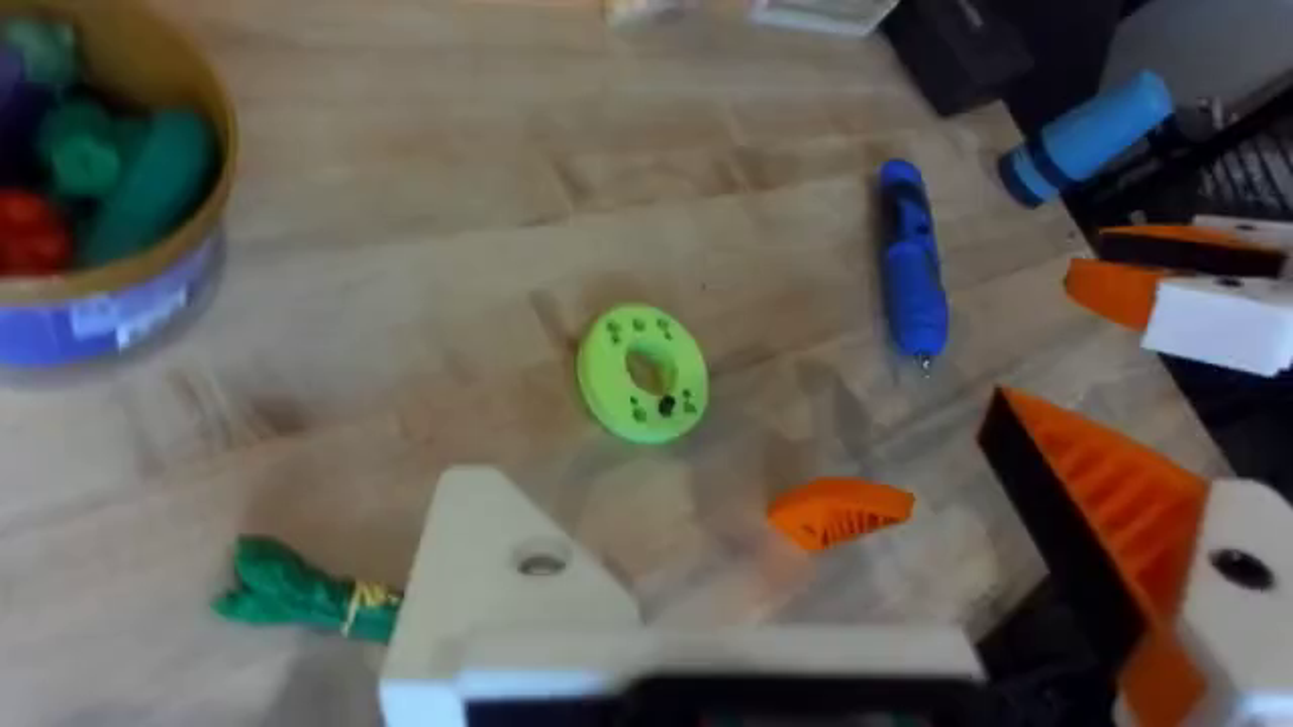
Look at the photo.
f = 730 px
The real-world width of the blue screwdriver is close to 2 inches.
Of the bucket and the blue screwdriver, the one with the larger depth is the blue screwdriver.
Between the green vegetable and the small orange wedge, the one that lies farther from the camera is the small orange wedge.
